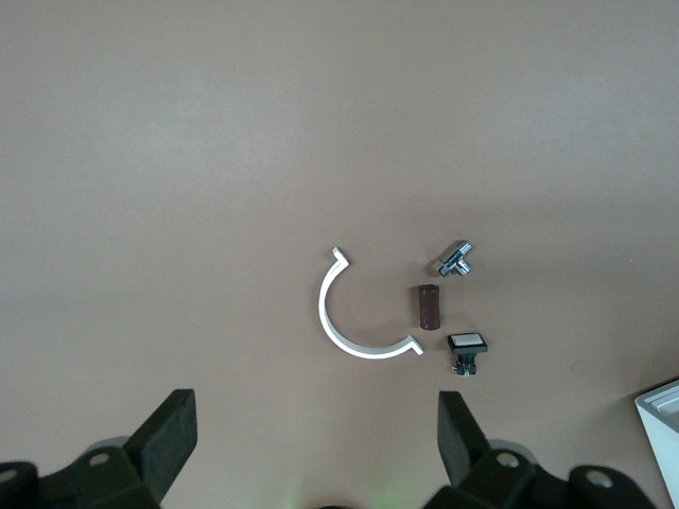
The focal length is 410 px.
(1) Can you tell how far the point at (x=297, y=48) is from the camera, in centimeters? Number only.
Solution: 53
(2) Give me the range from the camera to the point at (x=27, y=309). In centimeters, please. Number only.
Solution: 61
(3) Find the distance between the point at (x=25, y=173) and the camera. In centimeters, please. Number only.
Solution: 57
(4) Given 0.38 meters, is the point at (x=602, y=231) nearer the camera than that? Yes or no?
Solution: no
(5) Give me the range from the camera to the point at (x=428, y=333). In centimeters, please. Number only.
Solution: 62
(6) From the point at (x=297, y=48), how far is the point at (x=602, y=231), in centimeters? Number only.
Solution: 50
